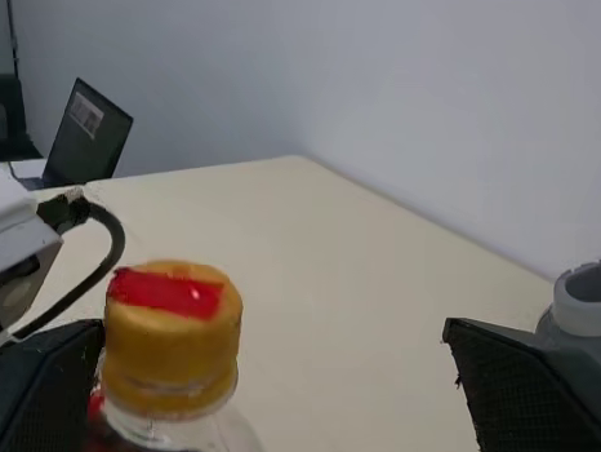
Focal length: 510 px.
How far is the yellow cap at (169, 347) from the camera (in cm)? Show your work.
True size ~ 3.4 cm
Edge pixels: (164, 417), (177, 261)
Size in pixels = sqrt((177 - 164)**2 + (417 - 261)**2) = 157 px
Distance = focal length * true size / size in pixels = 510 * 3.4 / 157 = 11.0 cm
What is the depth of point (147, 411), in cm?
11.0
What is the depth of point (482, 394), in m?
0.089
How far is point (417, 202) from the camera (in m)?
0.705
